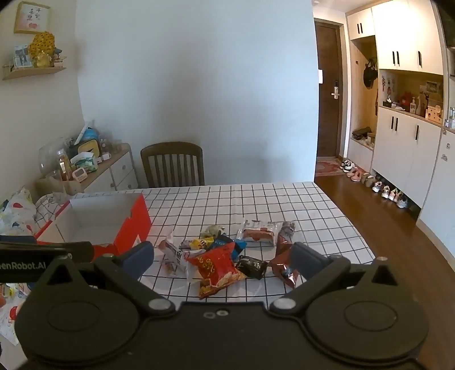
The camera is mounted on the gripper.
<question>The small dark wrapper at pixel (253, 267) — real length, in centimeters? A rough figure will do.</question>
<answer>Around 6 cm.</answer>
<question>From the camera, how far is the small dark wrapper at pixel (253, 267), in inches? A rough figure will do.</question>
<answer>Around 15 in.</answer>
